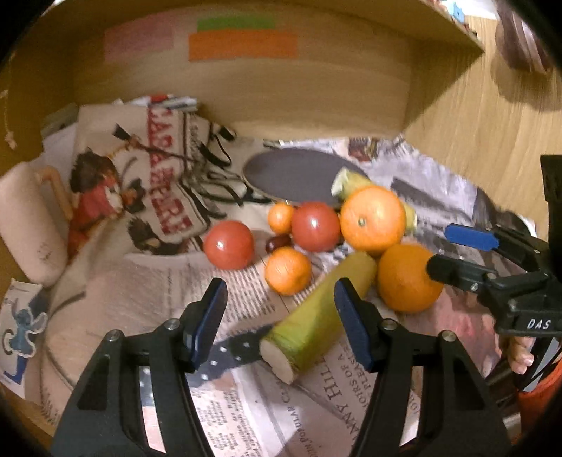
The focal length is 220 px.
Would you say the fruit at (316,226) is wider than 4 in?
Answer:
no
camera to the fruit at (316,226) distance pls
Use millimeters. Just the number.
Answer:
196
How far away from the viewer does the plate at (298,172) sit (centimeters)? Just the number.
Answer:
34.2
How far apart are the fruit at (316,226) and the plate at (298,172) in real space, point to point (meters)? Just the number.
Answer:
0.170
